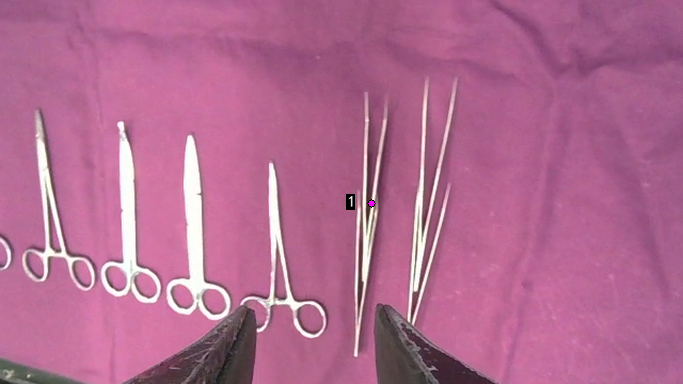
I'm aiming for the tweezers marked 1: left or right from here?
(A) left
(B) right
B
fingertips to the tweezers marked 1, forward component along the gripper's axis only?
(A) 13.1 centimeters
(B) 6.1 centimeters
A
